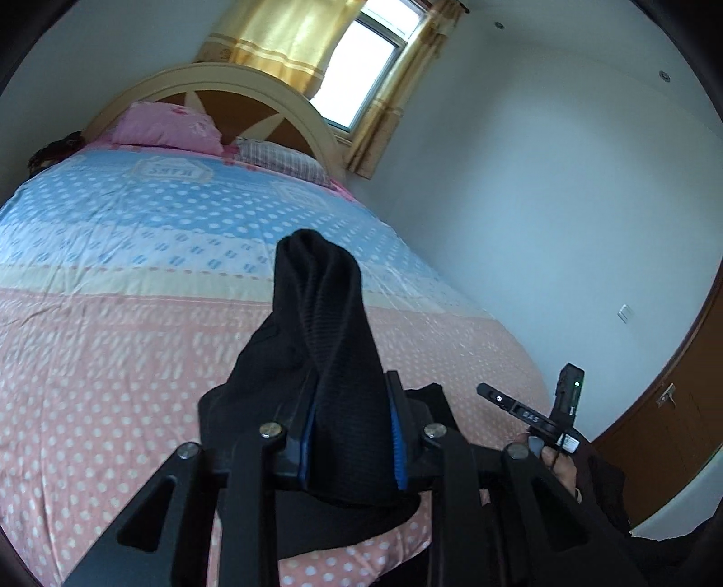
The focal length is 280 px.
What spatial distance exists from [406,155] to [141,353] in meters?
2.333

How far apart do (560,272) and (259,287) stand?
1532 millimetres

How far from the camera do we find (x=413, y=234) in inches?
83.28

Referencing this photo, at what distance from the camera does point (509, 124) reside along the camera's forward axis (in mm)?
1417

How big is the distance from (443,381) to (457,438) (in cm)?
44.1

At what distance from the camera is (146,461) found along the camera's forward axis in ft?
0.566

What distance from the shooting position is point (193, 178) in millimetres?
749

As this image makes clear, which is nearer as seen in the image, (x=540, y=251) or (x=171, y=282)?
(x=171, y=282)

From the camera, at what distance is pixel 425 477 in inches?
2.50

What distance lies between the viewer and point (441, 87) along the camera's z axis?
1.677 meters

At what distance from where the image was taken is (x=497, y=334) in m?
0.823

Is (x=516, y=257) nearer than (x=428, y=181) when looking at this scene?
Yes

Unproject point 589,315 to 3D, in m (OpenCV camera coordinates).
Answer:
(1.274, 0.043, 1.085)

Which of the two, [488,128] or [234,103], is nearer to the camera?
[234,103]

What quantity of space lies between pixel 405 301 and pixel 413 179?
180.6cm

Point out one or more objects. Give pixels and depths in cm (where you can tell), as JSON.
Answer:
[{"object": "bed", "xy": [113, 316]}, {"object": "white wall", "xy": [542, 203], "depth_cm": 129.8}, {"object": "black pants", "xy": [326, 343]}, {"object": "headboard", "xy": [217, 86]}, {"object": "brown door", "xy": [669, 425]}]

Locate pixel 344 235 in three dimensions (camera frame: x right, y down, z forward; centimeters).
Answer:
(-3.2, -24.7, 91.8)

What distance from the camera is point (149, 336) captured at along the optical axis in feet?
0.919
